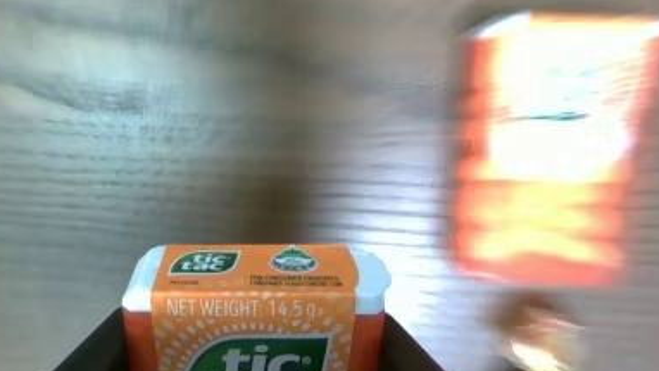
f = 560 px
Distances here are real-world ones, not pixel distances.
The distance from point 116,182 to point 330,232 is 5.8 cm.
The distance between the lens and point 116,182 is 14.1 cm.
The distance from the camera to point 14,166 comes out to 13.6 cm.
The additional distance from the camera to point 442,228, beyond point 38,104, is 2.3 cm.
In the real scene, point 527,145 and point 14,166 are separated by 13.3 cm, point to point.
Point 527,145 has a depth from the camera of 15.2 cm.
From the viewpoint of this photo, point 30,195 is 13.8 cm away.
